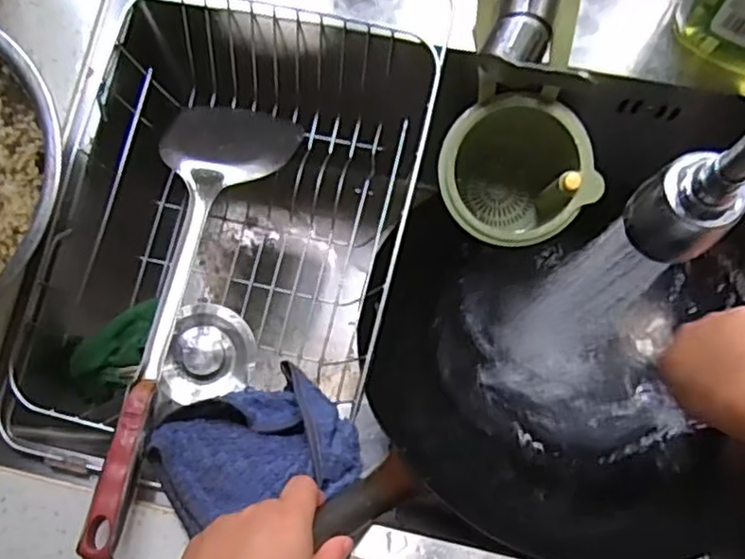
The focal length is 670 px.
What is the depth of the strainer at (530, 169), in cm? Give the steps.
Endpoints: (483, 70), (484, 244)
Real size ≈ 14.7 cm
Size in the image = √((484 - 483)² + (244 - 70)²) = 174 px
Depth = focal length · real size / size in the image = 670 · 14.7 / 174 = 56.6 cm
